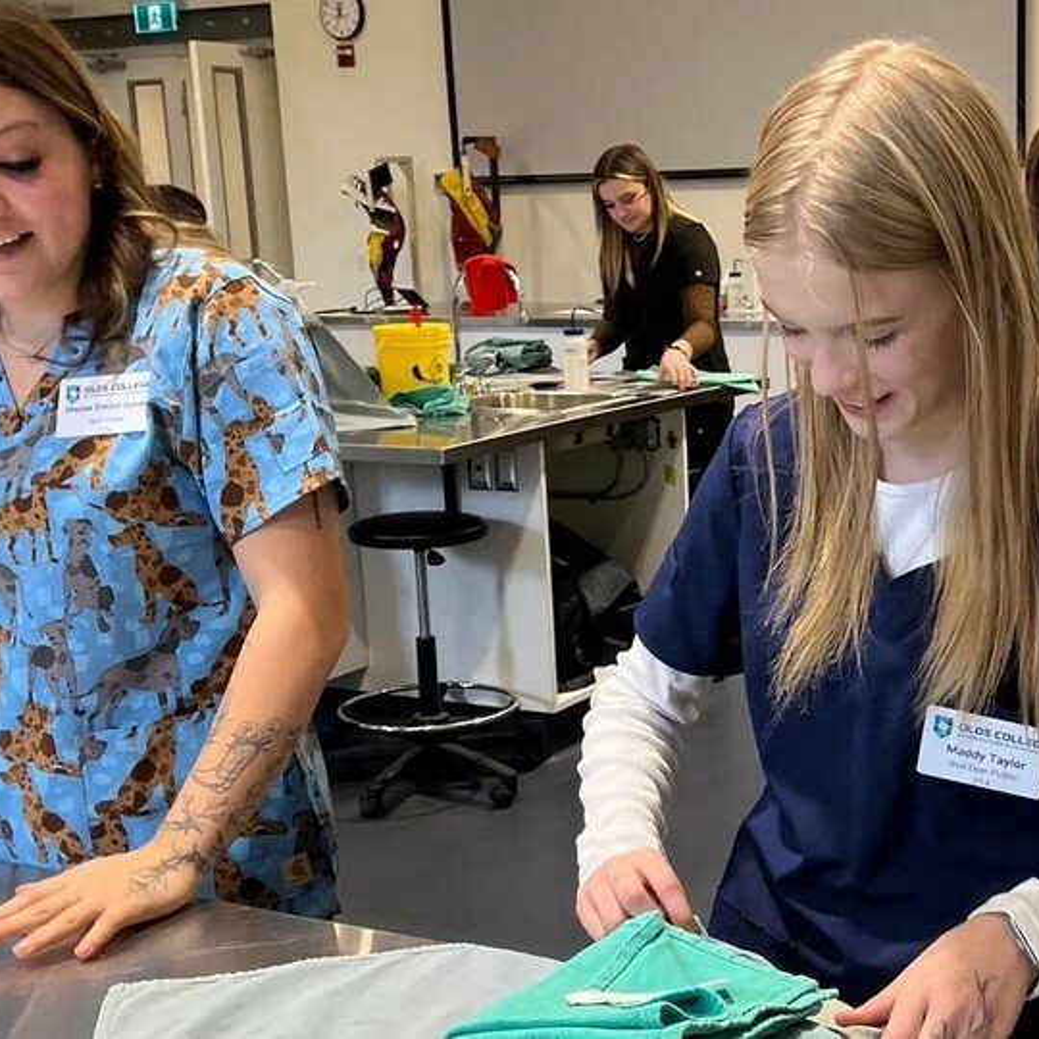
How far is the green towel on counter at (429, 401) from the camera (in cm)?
383.4
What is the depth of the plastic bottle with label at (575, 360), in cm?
418.0
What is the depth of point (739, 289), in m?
5.87
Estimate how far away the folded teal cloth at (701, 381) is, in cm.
434.0
